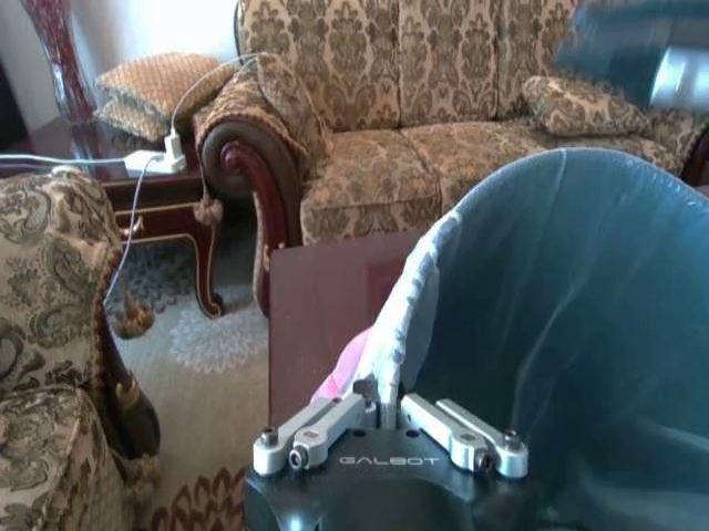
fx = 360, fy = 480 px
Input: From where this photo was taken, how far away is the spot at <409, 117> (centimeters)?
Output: 170.9cm
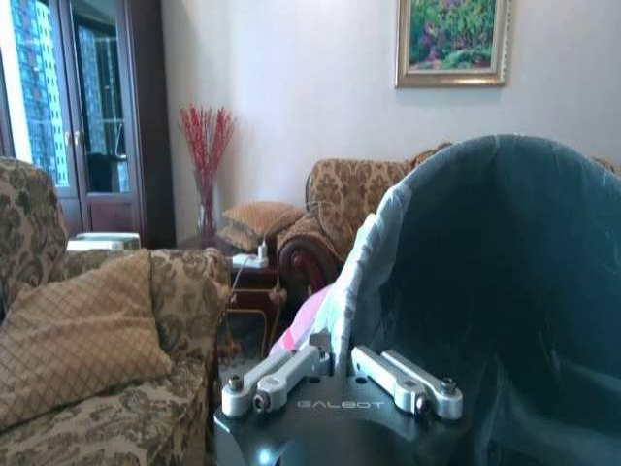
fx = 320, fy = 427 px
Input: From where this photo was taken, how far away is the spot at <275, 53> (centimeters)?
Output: 230.0cm
